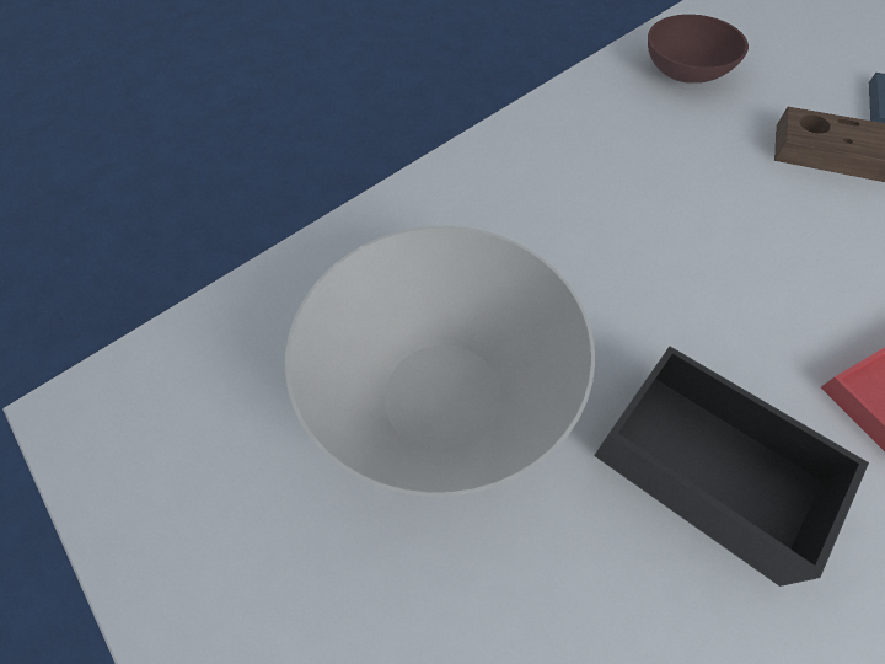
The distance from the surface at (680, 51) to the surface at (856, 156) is 8 inches.
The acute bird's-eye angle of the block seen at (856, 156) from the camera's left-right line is 20 deg.
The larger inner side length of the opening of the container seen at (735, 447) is 4 inches.
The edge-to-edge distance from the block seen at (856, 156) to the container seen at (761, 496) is 10 inches.
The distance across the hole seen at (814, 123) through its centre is 1 inch.
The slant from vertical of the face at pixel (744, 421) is 0 deg.
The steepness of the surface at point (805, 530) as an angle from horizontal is 89 deg.
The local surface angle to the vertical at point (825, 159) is 0 deg.
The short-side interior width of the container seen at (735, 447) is 3 inches.
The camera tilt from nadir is 31 deg.
